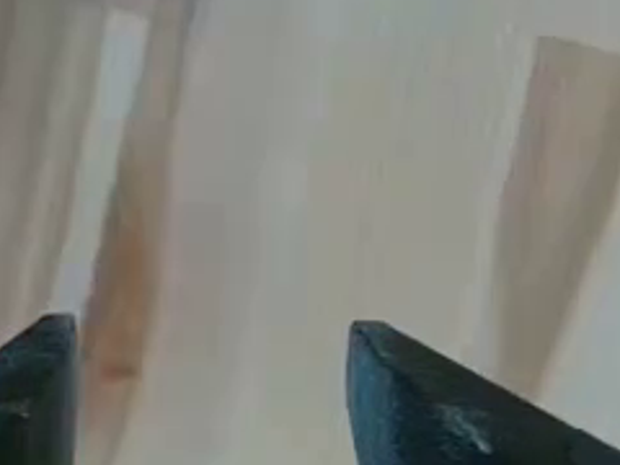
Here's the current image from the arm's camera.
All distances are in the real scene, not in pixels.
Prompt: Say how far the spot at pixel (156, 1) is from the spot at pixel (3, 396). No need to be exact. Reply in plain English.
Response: The 3D distance between the spot at pixel (156, 1) and the spot at pixel (3, 396) comes to 131 millimeters.

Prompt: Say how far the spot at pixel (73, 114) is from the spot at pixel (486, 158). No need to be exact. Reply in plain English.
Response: The 3D distance between the spot at pixel (73, 114) and the spot at pixel (486, 158) comes to 98 millimeters.

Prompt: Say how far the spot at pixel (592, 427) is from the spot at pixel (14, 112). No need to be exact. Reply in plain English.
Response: The 3D distance between the spot at pixel (592, 427) and the spot at pixel (14, 112) comes to 158 millimeters.

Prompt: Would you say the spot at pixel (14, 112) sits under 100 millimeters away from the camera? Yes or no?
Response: No.

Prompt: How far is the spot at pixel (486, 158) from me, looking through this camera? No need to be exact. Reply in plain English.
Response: From the lens, the spot at pixel (486, 158) is about 210 millimeters away.

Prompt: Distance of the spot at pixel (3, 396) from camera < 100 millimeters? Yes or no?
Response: Yes.

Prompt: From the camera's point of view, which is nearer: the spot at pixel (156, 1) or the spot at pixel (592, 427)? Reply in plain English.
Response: From the camera's viewpoint, the closer of the spot at pixel (156, 1) and the spot at pixel (592, 427) is the spot at pixel (156, 1).

